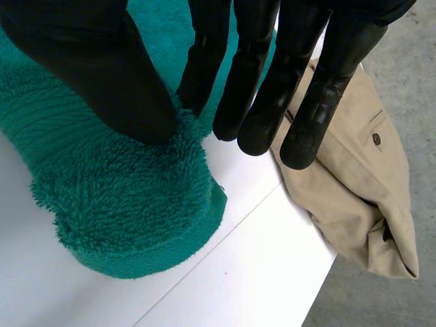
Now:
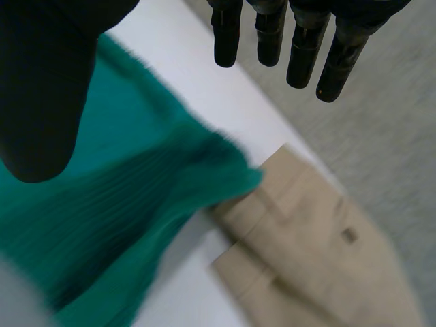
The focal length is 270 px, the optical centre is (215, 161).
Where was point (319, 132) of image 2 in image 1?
[381, 55]
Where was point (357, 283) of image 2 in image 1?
[370, 166]
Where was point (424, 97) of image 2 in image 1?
out of view
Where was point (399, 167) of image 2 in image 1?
out of view
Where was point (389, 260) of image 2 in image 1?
[401, 169]
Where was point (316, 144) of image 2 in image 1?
[373, 67]
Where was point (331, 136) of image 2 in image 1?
[392, 62]
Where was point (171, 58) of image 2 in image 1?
out of view
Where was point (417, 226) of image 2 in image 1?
out of view
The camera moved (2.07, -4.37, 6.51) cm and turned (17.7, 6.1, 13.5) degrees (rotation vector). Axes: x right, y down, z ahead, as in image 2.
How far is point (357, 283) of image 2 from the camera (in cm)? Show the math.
Same point in image 1: (370, 166)
Lens distortion: small
Without the rotation = (370, 166) rotated by (-17.7, -6.1, -13.5) degrees = (345, 216)
Shift in y = 216 − 283 = -67 px
Pixels from centre = 216 − 161 = 55 px
Depth = (focal length × move down − pixels from centre × move ahead) / shift = (270 × (-4.37) − 55 × 6.51) / (-67) = (-1179.9 − 358.05) / (-67) = -1537.95 / (-67) = 23.0 cm
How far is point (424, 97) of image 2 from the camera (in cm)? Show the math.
Same point in image 1: out of view, so can't triangulate
Depth ≈ 48.1 cm
